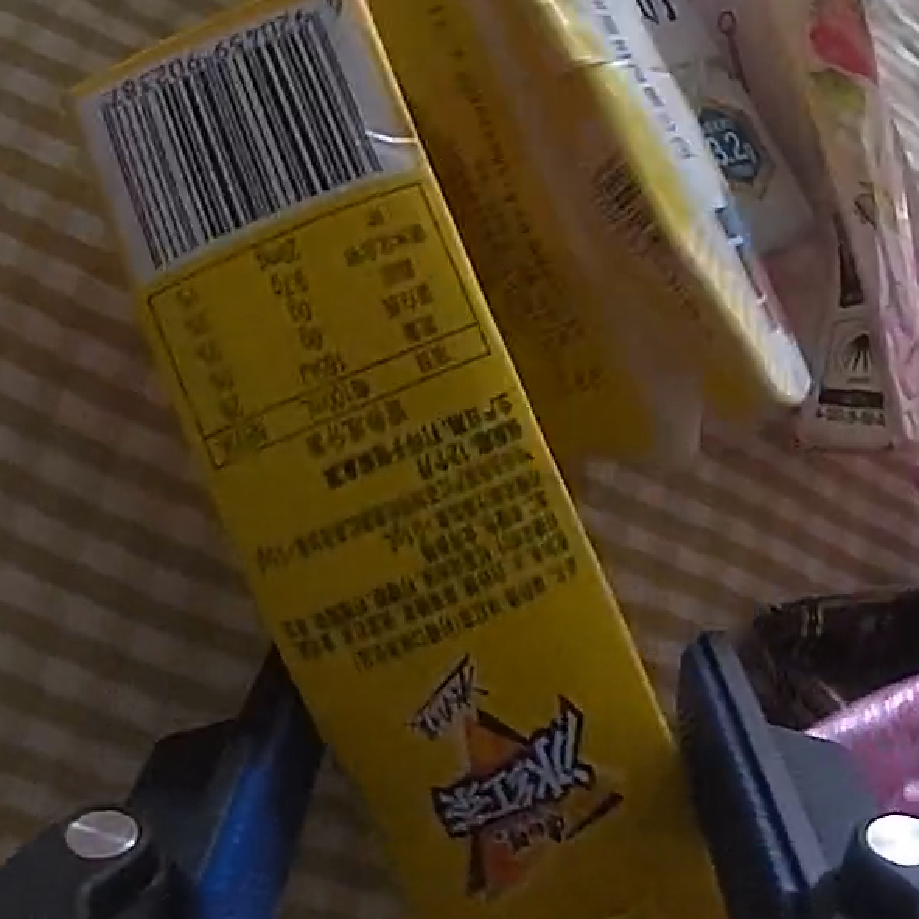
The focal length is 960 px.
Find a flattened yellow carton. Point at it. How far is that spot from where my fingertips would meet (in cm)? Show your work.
Where the fingertips would meet: pixel (504, 672), depth ~ 13.1 cm
Flattened yellow carton: pixel (350, 370), depth ~ 9.8 cm
Forward = object depth - fingertip depth = 9.8 - 13.1 = -3.3 cm
Right of the fingertips ~ -1.6 cm
Down from the fingertips ~ -4.0 cm
Straight-line distance = sqrt(forward**2 + right**2 + down**2) = sqrt((-3.3)**2 + (-1.6)**2 + (-4.0)**2) = 5.4 cm
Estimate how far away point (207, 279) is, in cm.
9.6
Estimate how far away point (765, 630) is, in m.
0.190
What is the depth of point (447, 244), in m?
0.098
